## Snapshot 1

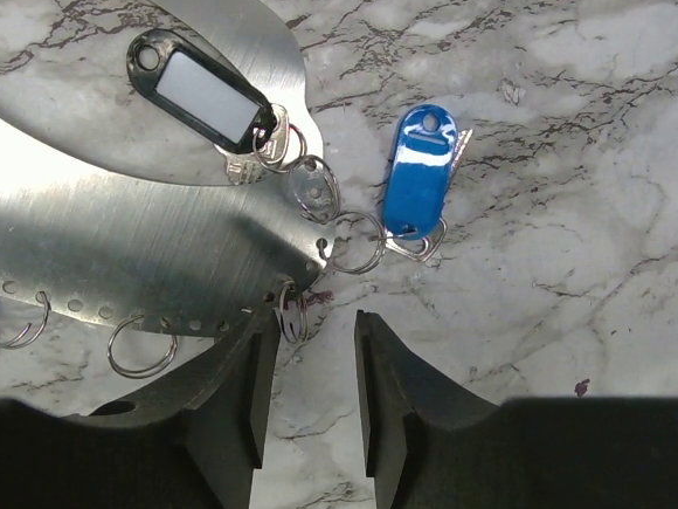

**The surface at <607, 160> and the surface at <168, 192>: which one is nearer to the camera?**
surface at <168, 192>

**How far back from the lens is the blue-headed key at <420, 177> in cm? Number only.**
16.6

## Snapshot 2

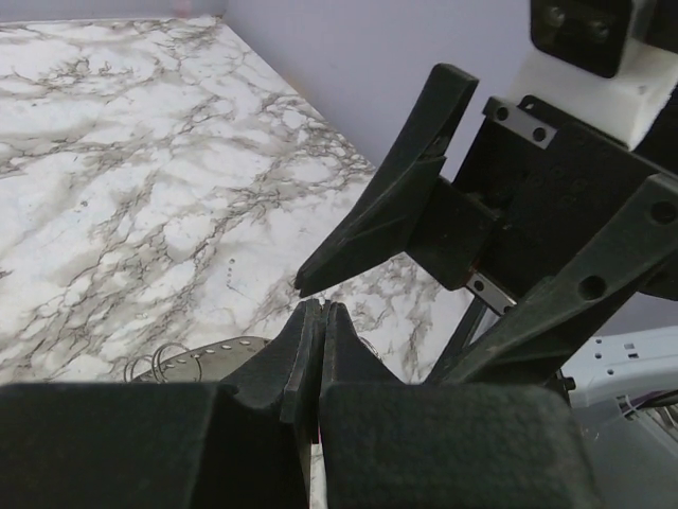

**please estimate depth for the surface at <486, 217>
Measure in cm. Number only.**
19.3

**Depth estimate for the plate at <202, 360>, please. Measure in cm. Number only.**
40.7

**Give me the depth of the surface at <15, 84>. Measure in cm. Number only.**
48.5

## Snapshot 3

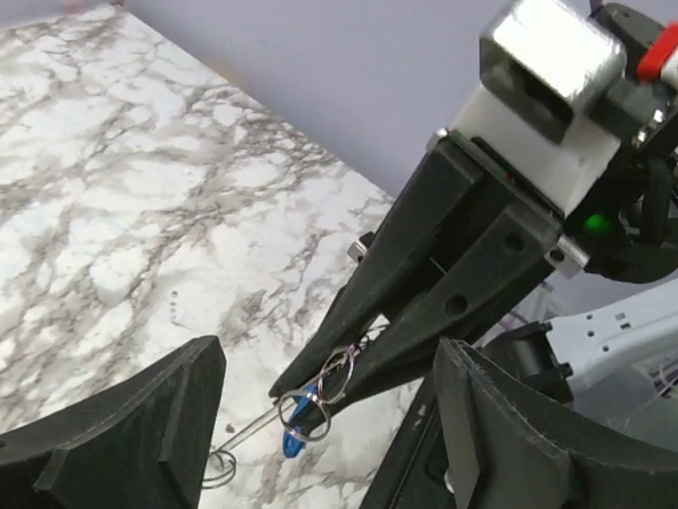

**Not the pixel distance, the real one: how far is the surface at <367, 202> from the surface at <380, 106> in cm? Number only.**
14.2

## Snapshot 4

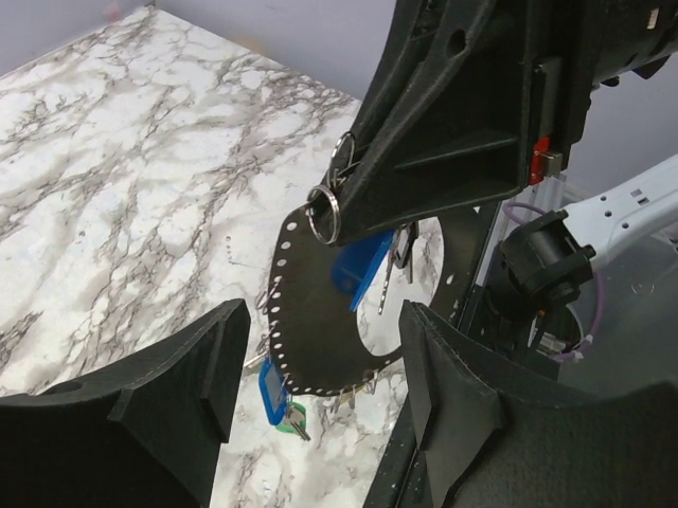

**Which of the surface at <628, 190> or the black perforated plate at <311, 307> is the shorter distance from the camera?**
black perforated plate at <311, 307>

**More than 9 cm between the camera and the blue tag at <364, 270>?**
Yes.

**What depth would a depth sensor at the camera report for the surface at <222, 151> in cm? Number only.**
59.6

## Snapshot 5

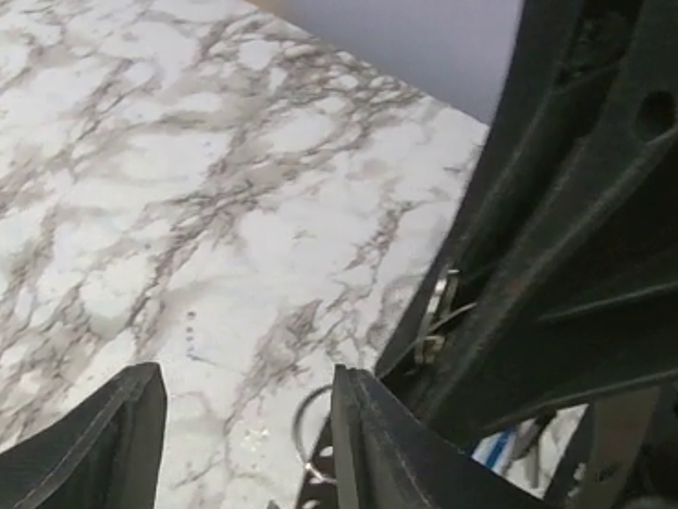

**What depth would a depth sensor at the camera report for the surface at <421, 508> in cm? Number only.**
7.7

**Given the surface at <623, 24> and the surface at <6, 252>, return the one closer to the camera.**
surface at <623, 24>

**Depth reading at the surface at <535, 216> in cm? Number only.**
15.2

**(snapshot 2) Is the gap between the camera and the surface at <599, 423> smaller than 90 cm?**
Yes.

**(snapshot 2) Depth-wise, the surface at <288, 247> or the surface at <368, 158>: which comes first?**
surface at <288, 247>

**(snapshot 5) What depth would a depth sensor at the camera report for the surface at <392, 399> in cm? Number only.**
12.0

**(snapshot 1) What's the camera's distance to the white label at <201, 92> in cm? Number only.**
14.6

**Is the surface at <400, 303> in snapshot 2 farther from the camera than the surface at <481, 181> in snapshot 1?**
Yes.

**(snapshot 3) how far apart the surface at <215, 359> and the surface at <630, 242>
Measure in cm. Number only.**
24.2

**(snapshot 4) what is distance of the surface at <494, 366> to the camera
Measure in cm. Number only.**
8.7

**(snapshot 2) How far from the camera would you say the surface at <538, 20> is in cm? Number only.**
16.1

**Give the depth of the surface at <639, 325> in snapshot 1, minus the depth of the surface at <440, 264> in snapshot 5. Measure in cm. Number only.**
4.9

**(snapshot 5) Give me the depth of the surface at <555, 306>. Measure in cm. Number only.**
15.4

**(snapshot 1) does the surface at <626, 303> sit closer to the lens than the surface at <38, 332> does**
No.

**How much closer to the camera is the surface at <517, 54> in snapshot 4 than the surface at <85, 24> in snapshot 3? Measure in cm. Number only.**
64.9

